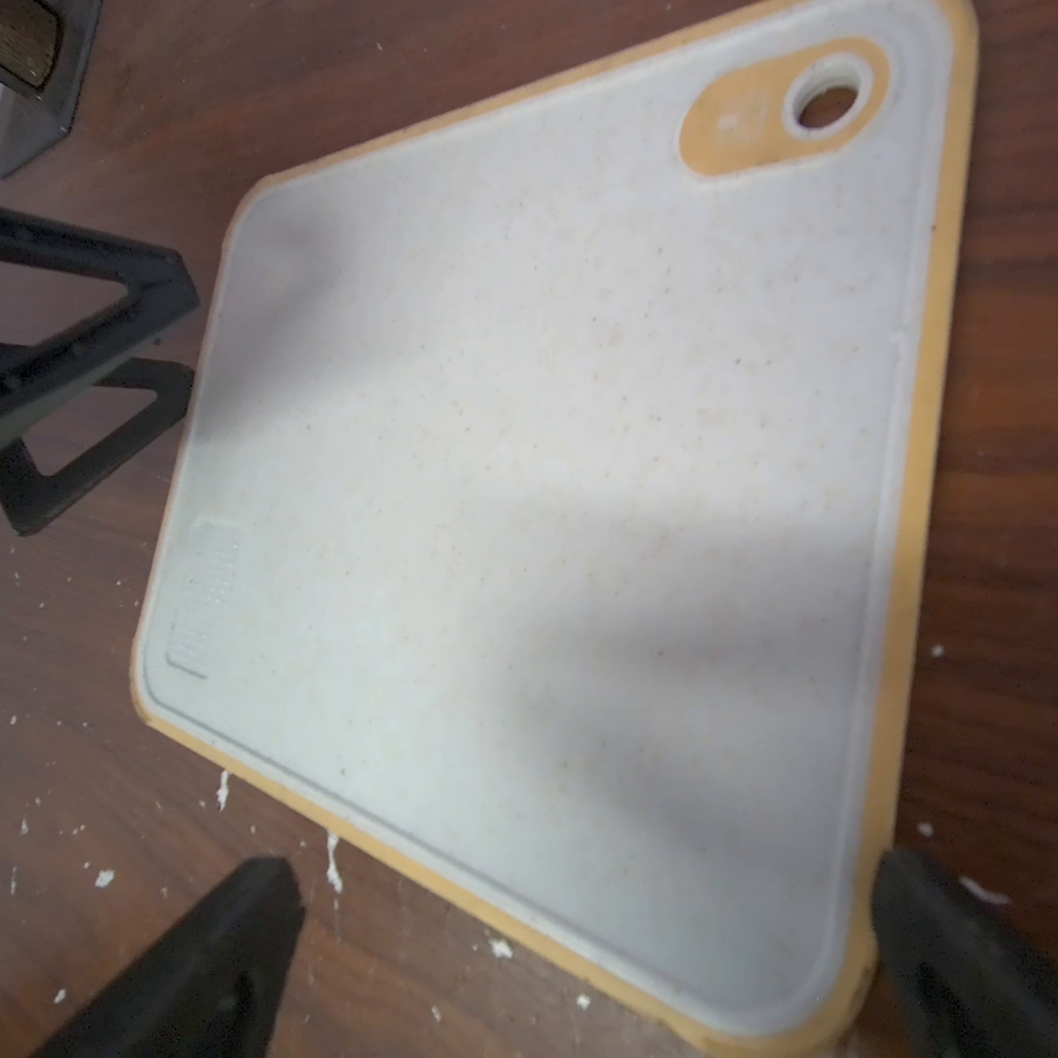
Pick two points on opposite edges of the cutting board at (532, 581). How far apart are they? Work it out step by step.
Actual size ≈ 20.3 cm
Opposite edges: (489, 930), (598, 62)
Size in pixels = √((598 − 489)² + (930 − 62)²) = 875 px
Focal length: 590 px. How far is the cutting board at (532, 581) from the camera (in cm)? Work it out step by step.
Distance = focal length × actual size ÷ size in pixels = 590 × 20.3 ÷ 875 = 13.7 cm
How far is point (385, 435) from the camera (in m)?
0.177
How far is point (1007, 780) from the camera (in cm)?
9.4
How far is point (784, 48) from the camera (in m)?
0.131
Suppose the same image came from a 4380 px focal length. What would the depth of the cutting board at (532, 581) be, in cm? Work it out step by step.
Distance = focal length × actual size ÷ size in pixels = 4380 × 20.3 ÷ 875 = 101.6 cm
